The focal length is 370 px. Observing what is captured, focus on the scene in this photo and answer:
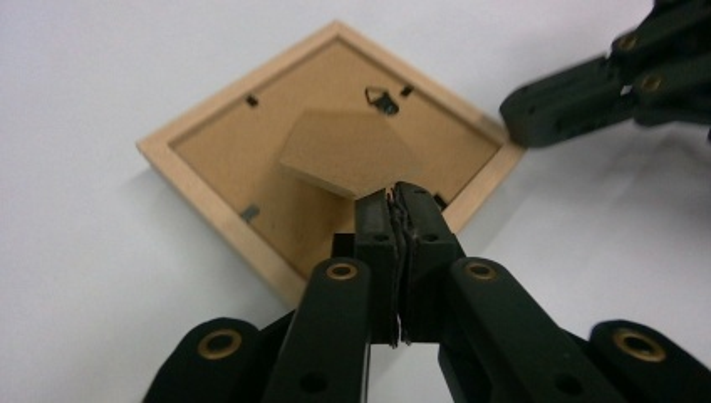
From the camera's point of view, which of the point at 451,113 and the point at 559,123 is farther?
the point at 451,113

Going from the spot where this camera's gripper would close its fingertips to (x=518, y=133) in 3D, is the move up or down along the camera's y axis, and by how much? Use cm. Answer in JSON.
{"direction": "up", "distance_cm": 3.0}

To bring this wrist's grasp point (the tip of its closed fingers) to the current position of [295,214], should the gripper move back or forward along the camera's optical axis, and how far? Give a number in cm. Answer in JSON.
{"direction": "forward", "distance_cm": 2.9}

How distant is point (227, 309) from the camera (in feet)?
0.489

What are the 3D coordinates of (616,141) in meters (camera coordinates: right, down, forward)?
(0.148, -0.034, 0.205)

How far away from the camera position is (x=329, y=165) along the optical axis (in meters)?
0.125

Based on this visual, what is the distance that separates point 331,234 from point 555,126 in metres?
0.094

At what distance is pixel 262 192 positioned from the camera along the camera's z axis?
14.5 centimetres

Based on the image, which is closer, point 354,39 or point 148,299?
point 148,299

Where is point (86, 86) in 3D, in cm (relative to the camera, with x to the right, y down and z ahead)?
(-15.2, -6.5, 20.4)

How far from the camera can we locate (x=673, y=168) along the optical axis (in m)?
0.198

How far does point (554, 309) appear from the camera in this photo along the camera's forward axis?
15.6 cm

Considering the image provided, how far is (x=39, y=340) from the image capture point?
0.140m

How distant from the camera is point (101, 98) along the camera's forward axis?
200mm

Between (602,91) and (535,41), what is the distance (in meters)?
0.143

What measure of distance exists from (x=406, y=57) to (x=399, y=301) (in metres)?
0.185

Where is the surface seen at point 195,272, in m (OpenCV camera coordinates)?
(-0.069, 0.030, 0.156)

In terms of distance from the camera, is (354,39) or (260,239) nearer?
(260,239)

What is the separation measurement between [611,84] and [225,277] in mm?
163

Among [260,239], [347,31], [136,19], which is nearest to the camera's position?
[260,239]

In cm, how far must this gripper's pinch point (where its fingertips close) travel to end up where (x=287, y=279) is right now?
4.3

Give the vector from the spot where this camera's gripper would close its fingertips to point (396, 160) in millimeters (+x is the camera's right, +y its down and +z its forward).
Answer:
(5, -17, 23)

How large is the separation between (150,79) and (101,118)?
3.5cm

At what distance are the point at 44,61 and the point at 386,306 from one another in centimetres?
25.3

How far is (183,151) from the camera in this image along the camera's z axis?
153 mm

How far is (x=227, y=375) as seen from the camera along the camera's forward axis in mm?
53

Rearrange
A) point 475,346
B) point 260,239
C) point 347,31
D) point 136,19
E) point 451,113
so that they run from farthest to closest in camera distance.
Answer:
point 136,19, point 347,31, point 451,113, point 260,239, point 475,346
